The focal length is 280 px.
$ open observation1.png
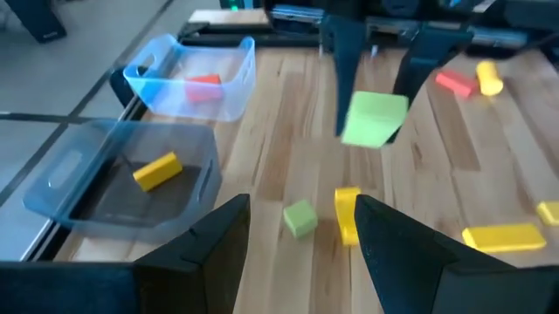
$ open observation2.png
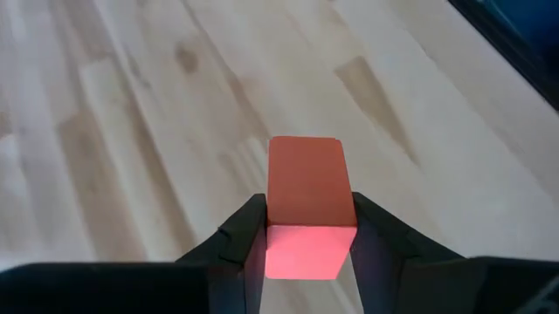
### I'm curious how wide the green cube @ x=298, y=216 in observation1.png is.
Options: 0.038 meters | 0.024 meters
0.038 meters

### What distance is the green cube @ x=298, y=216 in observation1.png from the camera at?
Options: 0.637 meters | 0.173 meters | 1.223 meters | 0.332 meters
0.332 meters

